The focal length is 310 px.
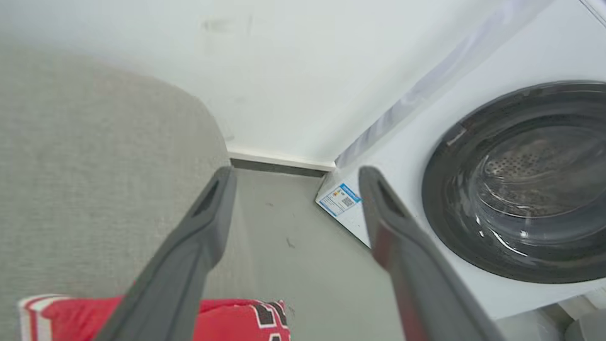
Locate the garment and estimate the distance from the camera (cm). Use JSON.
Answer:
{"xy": [232, 337], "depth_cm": 24.2}

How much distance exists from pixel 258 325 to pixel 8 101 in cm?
28.8

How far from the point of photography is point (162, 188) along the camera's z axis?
29.0 cm

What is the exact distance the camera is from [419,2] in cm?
58.2

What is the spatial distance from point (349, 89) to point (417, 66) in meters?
0.17

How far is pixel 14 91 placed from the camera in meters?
0.26

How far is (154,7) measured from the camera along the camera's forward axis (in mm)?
438

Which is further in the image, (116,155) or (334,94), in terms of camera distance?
(334,94)

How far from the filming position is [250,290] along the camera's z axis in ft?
0.96

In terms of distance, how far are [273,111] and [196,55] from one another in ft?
0.70

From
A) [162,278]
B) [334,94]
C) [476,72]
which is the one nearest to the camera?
[162,278]

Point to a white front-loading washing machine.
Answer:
[559,181]

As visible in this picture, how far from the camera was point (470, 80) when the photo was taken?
52.3 centimetres

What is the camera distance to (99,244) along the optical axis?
22.7cm

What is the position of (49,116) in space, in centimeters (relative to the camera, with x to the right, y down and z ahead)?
(-22.7, -4.8, 26.3)

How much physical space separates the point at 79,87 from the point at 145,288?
332 millimetres

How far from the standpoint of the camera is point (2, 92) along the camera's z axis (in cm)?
25.1

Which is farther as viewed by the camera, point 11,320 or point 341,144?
point 341,144

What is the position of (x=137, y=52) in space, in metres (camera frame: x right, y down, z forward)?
(-0.269, -0.191, 0.481)
